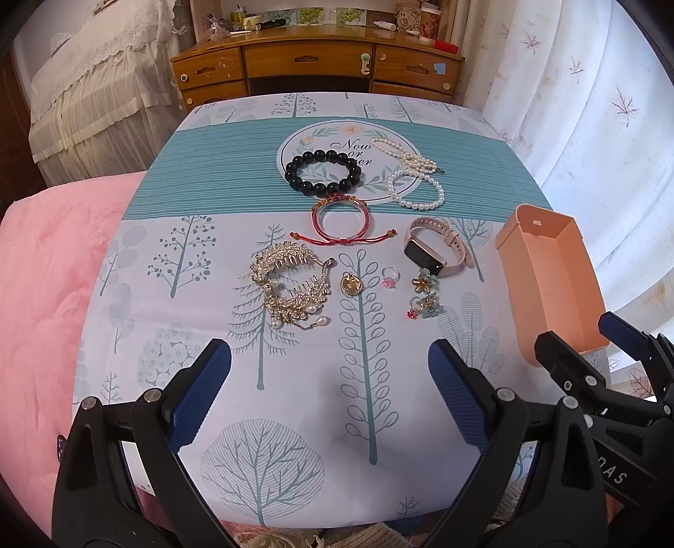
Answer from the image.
From the spot at pixel (298, 457) to the tray near (552, 274) it is 13 inches.
Measured from the camera, the comb near (289, 287) is 9 inches away.
Of the pair the spot at pixel (471, 147) and the spot at pixel (114, 243), the one farther out is the spot at pixel (471, 147).
From the lens, the tray near (552, 274) is about 9 inches away.
